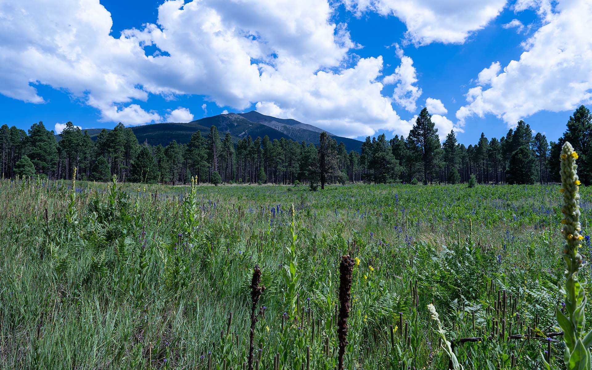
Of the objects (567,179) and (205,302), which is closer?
(567,179)

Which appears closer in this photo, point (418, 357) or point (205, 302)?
point (418, 357)

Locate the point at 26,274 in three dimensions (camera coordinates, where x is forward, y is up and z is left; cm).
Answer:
(270, -89, 269)

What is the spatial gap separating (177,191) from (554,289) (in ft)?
80.5

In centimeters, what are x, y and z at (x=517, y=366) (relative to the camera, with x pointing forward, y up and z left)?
(178, -119, -146)

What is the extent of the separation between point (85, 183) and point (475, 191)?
3084 cm

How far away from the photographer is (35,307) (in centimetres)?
223

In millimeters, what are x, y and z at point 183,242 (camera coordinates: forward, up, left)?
(3844, -811, 1594)

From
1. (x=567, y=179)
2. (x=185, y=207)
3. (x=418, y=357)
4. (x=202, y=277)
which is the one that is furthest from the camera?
(x=185, y=207)

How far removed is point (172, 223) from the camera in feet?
17.8

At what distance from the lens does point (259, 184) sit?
60938 mm

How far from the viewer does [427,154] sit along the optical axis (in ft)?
149

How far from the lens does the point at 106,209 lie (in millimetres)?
4758

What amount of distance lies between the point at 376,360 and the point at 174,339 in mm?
1516

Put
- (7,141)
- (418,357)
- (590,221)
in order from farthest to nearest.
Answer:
1. (7,141)
2. (590,221)
3. (418,357)

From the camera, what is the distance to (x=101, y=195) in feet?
25.7

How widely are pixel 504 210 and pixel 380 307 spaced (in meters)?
9.61

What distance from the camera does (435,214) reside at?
948 cm

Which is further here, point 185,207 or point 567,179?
point 185,207

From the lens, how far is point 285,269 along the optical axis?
232 centimetres

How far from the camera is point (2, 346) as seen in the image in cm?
184

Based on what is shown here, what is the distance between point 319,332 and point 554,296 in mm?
2027

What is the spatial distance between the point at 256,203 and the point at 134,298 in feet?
39.7
